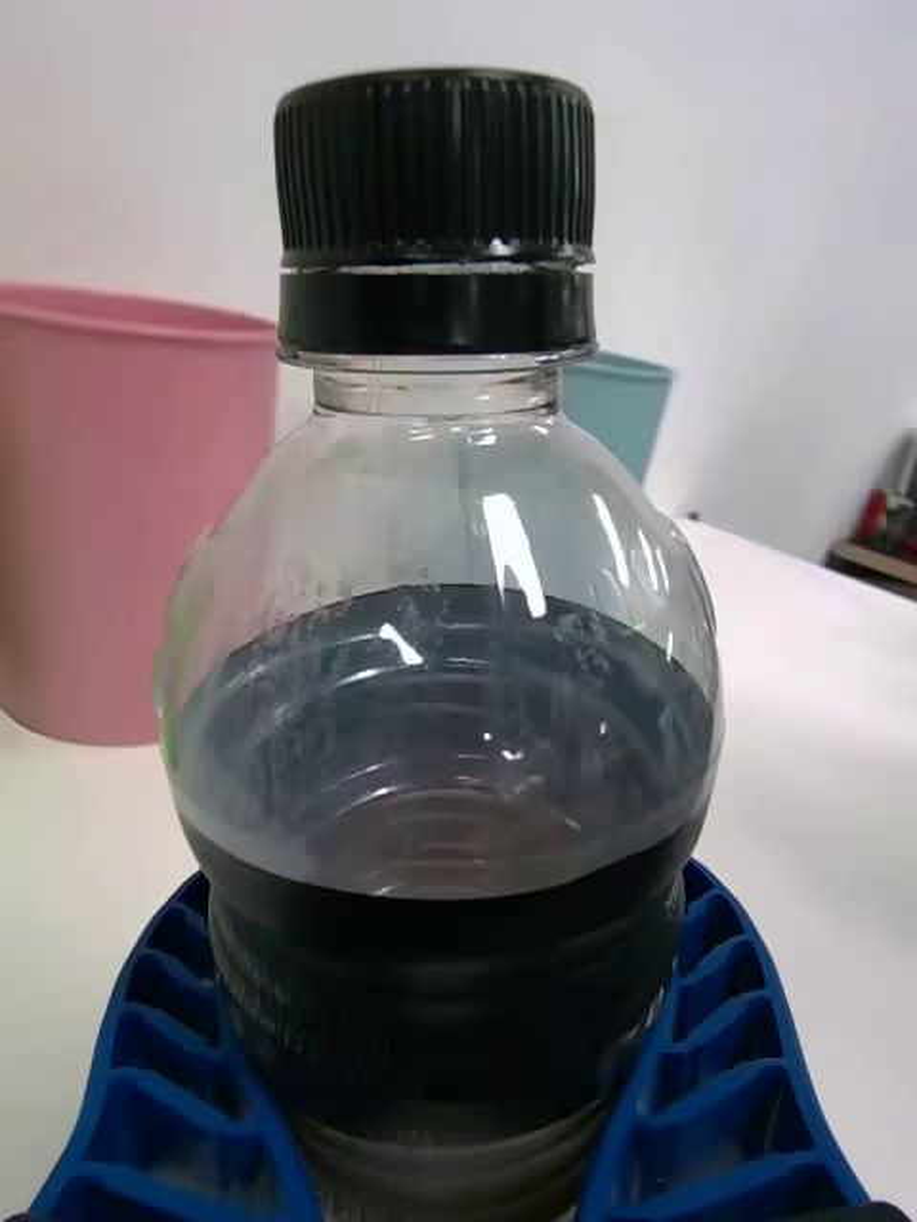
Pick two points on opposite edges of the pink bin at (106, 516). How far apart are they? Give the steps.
Physical size: about 26.9 cm
Edge pixels: (138, 298), (138, 745)
Apparent size = 745 - 298 = 447 px
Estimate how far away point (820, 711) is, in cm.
57.4
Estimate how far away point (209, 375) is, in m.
0.352
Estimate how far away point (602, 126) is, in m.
0.651
